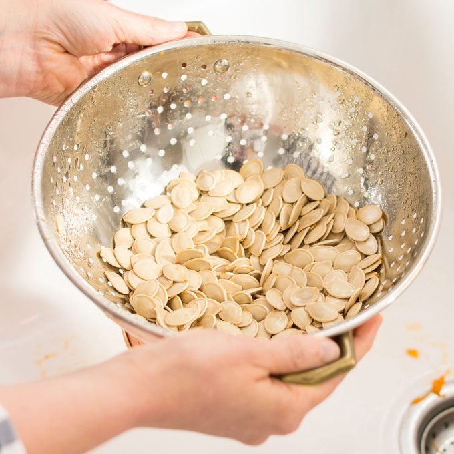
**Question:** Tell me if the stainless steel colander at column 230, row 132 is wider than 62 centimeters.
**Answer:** nope

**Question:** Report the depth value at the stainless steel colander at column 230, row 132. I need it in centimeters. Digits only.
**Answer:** 67.8

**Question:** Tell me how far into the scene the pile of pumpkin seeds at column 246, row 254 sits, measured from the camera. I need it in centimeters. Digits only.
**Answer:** 64.3

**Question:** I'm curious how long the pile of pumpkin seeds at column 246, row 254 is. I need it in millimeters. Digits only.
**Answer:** 184

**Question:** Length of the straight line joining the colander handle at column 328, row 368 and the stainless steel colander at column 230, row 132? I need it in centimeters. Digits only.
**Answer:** 25.5

